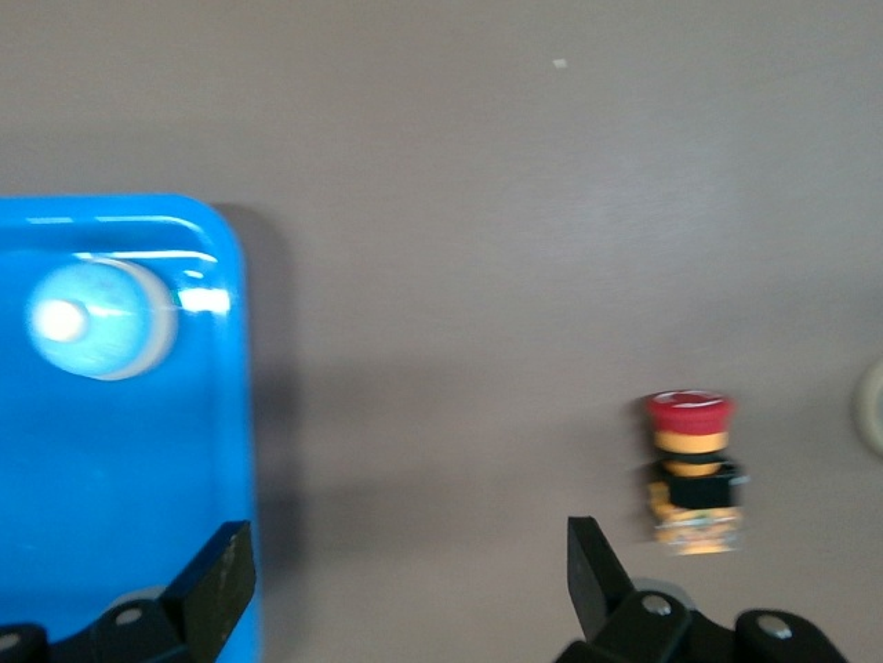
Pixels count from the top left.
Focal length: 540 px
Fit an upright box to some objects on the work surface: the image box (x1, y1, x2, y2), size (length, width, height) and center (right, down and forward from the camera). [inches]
1. red emergency stop button: [648, 390, 734, 435], [1.4, 0.7, 1.2], [4.9, 1.6, 10.7] in

